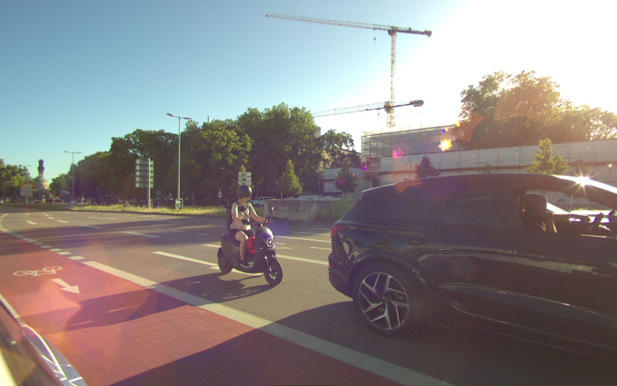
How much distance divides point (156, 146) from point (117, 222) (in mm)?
62247

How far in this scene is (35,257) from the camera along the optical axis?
27.4 ft

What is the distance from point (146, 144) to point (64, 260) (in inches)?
2897

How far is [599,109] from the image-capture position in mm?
54620

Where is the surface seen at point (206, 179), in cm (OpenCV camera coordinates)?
(-1933, -229, 6342)

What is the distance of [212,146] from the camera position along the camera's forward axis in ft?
206

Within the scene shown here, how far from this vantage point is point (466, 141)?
5919 cm

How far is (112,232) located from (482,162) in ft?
149

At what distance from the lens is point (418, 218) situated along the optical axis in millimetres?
3201

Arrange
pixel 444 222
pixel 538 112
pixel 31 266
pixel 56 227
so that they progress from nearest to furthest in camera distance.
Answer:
pixel 444 222, pixel 31 266, pixel 56 227, pixel 538 112

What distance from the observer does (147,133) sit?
74728 millimetres

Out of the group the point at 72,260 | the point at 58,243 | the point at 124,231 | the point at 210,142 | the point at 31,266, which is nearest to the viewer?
the point at 31,266

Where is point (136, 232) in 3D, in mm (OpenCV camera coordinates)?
(-7378, 1734, 14130)

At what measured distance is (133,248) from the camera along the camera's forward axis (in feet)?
31.7

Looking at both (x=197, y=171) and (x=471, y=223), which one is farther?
(x=197, y=171)

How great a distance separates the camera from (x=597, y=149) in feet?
122

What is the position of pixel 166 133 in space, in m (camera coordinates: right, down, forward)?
(-33.89, -14.13, 79.33)

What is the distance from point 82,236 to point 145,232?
2298mm

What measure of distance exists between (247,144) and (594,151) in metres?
55.3

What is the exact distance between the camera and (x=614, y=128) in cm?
4989

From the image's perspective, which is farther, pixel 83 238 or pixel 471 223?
pixel 83 238

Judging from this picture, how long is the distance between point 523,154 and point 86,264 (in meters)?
48.5

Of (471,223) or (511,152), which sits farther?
(511,152)
